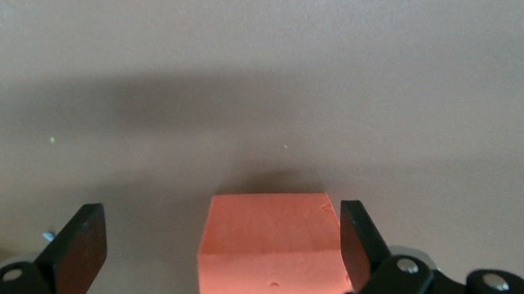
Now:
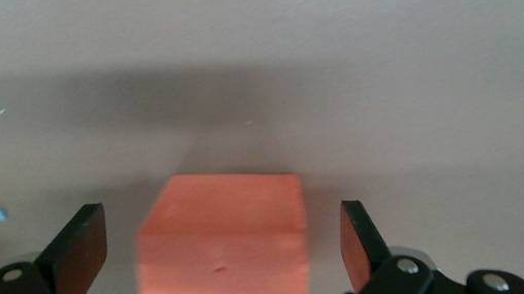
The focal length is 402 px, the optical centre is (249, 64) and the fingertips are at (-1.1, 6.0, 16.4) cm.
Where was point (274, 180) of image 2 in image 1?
[309, 198]
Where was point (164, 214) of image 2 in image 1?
[216, 233]
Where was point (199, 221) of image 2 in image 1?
[249, 240]
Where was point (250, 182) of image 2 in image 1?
[285, 199]
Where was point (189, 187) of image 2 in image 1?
[233, 206]
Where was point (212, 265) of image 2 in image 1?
[265, 280]
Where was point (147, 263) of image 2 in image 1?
[207, 280]
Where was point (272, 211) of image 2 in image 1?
[312, 228]
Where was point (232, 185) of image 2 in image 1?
[268, 203]
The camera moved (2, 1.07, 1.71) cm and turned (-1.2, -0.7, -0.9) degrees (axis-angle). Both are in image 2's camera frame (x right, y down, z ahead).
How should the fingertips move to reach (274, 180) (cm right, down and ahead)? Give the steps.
In image 1: (309, 198)
Lens distortion: small
Corrected for the turn = (309, 198) rotated by (1.2, 0.7, 0.9) degrees = (312, 190)
Shift in x = 312 − 274 = 38 px
Pixels from centre = 312 − 249 = 63 px
Depth = (focal length × move right − pixels from centre × move ahead) / shift = (402 × 2 − 63 × 1.71) / 38 = (804 − 107.73) / 38 = 696.27 / 38 = 18.3 cm
Right of the camera = (x − centre x) × depth / focal length = (274 − 249) × 18.3 / 402 = 1.1 cm
Down from the camera = (y − centre y) × depth / focal length = (180 − 64) × 18.3 / 402 = 5.3 cm
From the fingertips = (right, down, depth) − fingertips = (1.1, 5.3, 18.3) − (-1.1, 6.0, 16.4) = (2.2, -0.7, 1.9) cm
If I closed now, would that point be between the fingertips? no
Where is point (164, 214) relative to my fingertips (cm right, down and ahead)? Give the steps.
In image 1: (216, 233)
Lens distortion: small
Corrected for the turn = (216, 233) rotated by (1.2, 0.7, 0.9) degrees = (219, 223)
Shift in x = 219 − 164 = 55 px
Pixels from centre = 219 − 249 = -30 px
Depth = (focal length × move right − pixels from centre × move ahead) / shift = (402 × 2 − (-30) × 1.71) / 55 = (804 − (-51.3)) / 55 = 855.3 / 55 = 15.6 cm
Right of the camera = (x − centre x) × depth / focal length = (164 − 249) × 15.6 / 402 = -3.3 cm
Down from the camera = (y − centre y) × depth / focal length = (214 − 64) × 15.6 / 402 = 5.8 cm
From the fingertips = (right, down, depth) − fingertips = (-3.3, 5.8, 15.6) − (-1.1, 6.0, 16.4) = (-2.2, -0.2, -0.8) cm
If I closed now, would that point be between the fingertips? maybe
